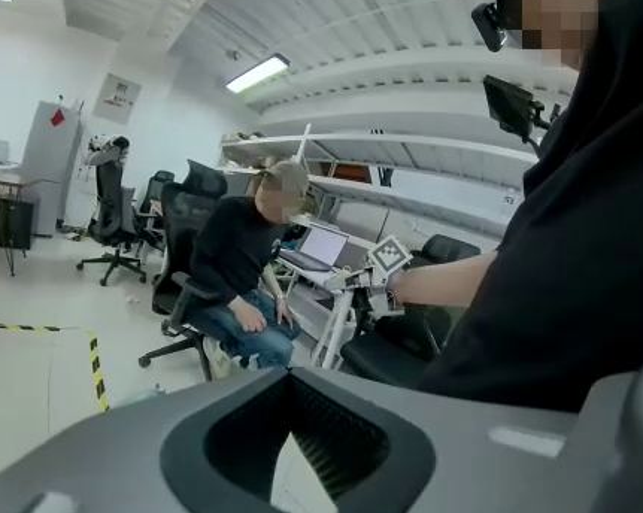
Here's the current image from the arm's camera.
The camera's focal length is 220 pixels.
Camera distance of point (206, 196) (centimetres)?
About 108.4 cm
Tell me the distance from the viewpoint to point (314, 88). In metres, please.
About 2.851 m
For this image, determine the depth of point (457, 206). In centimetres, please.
About 135.7 cm
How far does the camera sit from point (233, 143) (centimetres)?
About 301.1 cm
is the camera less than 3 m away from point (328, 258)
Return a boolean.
True
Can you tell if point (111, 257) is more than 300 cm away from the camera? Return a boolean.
False
